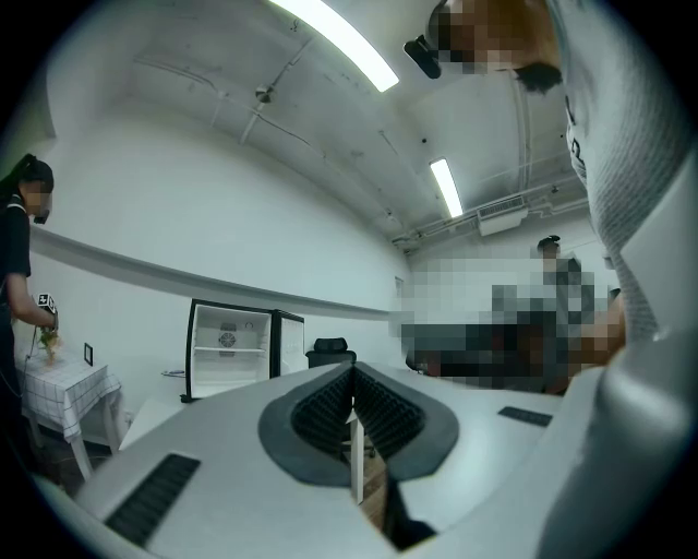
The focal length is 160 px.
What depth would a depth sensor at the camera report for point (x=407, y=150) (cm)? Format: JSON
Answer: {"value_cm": 192.5}
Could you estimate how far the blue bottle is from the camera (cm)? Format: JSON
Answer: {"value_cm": null}
